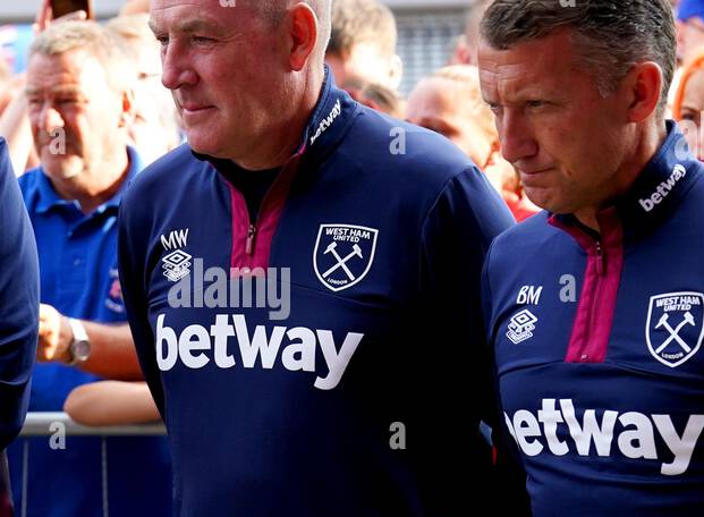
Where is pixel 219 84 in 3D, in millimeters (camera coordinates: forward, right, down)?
(3122, -223, -293)

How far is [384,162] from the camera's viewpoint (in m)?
3.19

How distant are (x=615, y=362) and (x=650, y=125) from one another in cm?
39

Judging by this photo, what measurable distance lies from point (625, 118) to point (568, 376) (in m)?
0.41

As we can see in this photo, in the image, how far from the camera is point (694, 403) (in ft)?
8.96

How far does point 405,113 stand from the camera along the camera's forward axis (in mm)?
5150

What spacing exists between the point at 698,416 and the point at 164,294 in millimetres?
995

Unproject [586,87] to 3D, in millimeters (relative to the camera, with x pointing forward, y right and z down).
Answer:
(2873, 357, -260)

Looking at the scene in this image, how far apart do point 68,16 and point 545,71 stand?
262 cm

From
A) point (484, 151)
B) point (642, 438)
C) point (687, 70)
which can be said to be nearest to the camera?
point (642, 438)

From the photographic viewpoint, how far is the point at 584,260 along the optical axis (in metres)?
2.92

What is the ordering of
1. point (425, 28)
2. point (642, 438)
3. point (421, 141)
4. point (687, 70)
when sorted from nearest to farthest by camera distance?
1. point (642, 438)
2. point (421, 141)
3. point (687, 70)
4. point (425, 28)

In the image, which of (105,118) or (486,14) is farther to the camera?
(105,118)

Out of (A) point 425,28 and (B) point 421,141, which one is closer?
(B) point 421,141

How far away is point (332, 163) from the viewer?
3.20 m

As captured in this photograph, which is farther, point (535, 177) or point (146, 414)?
point (146, 414)

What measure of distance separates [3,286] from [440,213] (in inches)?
30.2

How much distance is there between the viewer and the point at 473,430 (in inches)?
128

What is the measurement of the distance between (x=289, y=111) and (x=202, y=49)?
0.18 meters

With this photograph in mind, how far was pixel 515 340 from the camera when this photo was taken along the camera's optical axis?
2937 millimetres

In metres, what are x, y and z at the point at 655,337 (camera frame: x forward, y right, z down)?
(2.77, 0.45, 0.12)

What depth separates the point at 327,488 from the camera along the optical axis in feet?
10.0

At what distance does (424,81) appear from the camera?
496 centimetres
